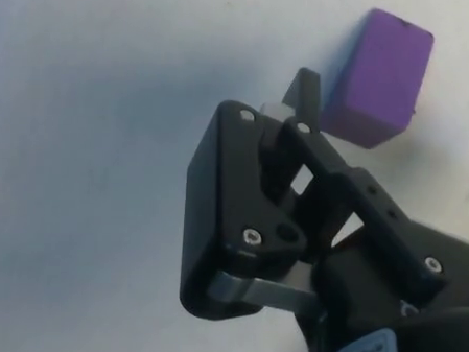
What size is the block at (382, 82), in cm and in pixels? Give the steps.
Actual size ≈ 5.7 cm
Edge pixels: (353, 143), (410, 24)
Apparent size = √((410 − 353)² + (143 − 24)²) = 132 px
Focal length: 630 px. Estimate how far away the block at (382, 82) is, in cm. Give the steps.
Distance = focal length × actual size ÷ apparent size = 630 × 5.7 ÷ 132 = 27.2 cm
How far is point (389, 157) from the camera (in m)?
0.301
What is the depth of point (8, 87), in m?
0.280
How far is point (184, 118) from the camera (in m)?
0.289
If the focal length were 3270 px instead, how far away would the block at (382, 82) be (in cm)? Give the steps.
Distance = focal length × actual size ÷ apparent size = 3270 × 5.7 ÷ 132 = 141.2 cm
